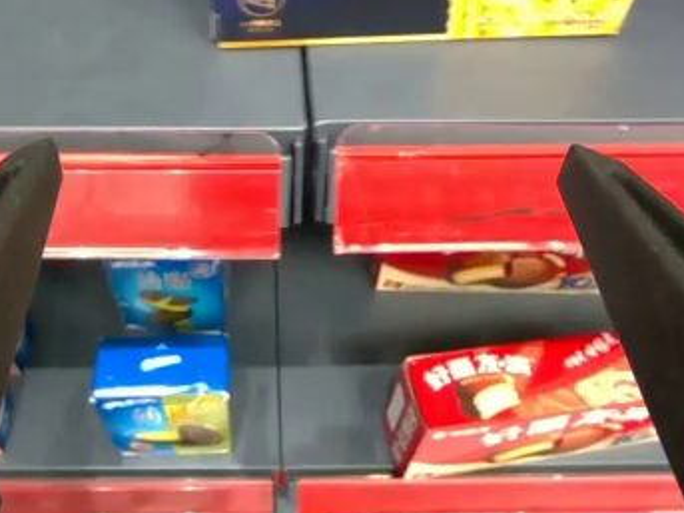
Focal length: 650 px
Q1. If a printed copy of the photo were rotated by 180 degrees twice, where would the dark blue cracker box at (162, 376) be, left or right? Return JSON.
A1. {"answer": "left"}

Q2. Turning the camera which way, right or left, would fail to move the dark blue cracker box at (162, 376) toward the centre of the frame? Return JSON.
A2. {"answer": "right"}

Q3. The red carton at (521, 402) never gets reached by a sideways scan starting at the image centre if the scan goes which way, left or right? Return JSON.
A3. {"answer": "left"}

